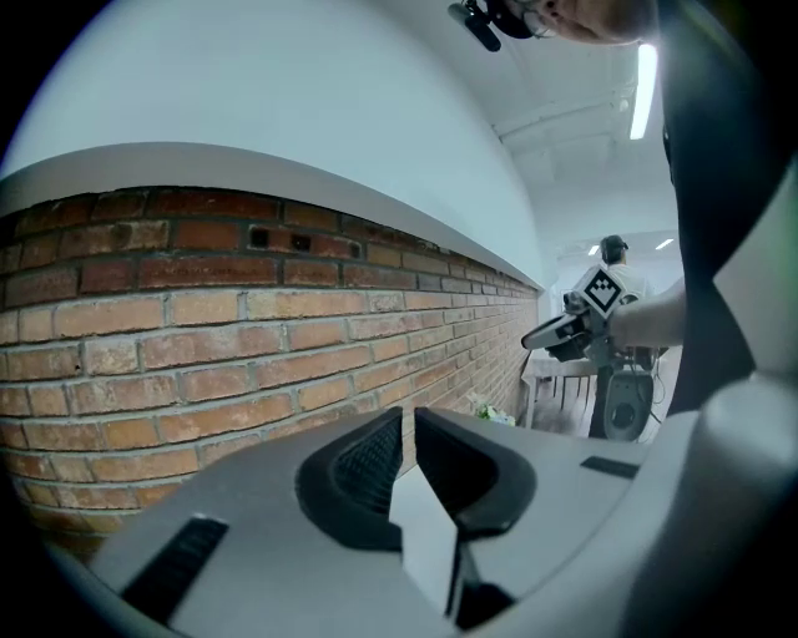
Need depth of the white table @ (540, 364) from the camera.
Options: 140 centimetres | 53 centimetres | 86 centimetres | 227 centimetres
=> 140 centimetres
